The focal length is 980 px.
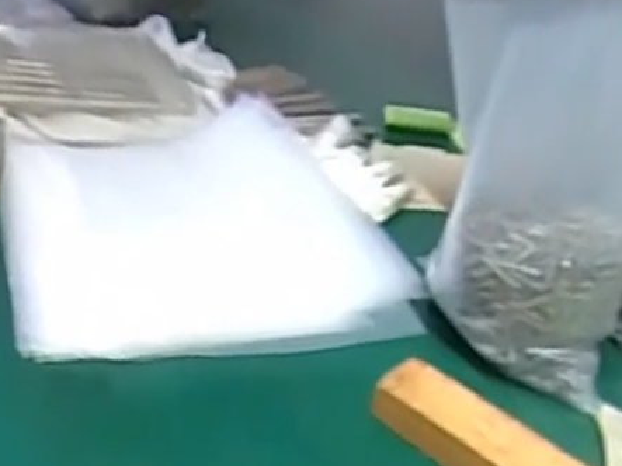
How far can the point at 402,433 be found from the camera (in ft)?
1.776

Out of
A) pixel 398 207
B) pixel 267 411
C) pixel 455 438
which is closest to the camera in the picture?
pixel 455 438

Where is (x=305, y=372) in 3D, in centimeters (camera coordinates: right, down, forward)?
(-0.3, 8.2, 57.9)

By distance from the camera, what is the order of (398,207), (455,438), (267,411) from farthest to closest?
1. (398,207)
2. (267,411)
3. (455,438)

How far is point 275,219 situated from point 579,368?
0.292 m

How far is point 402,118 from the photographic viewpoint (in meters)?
0.898

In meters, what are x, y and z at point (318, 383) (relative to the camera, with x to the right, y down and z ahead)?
(0.004, 0.088, 0.575)

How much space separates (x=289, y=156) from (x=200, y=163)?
0.268 feet

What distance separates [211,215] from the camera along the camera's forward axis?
817 mm

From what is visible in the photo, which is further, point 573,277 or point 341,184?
point 341,184

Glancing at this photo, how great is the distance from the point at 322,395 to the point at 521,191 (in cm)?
17.3

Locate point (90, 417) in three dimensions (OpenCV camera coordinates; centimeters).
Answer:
(-13.9, 11.6, 61.9)

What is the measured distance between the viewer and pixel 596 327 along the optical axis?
58.4 centimetres

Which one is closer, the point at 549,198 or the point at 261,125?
the point at 549,198

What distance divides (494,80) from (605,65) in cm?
6.5

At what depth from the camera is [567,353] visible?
22.99 inches

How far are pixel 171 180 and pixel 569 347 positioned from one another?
366mm

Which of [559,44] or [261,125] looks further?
[261,125]

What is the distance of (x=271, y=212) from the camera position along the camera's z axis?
0.788 meters

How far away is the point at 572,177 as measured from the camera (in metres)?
0.595

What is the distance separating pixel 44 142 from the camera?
0.758 metres

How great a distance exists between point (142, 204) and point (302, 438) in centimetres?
30.4

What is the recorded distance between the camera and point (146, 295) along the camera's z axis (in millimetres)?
864
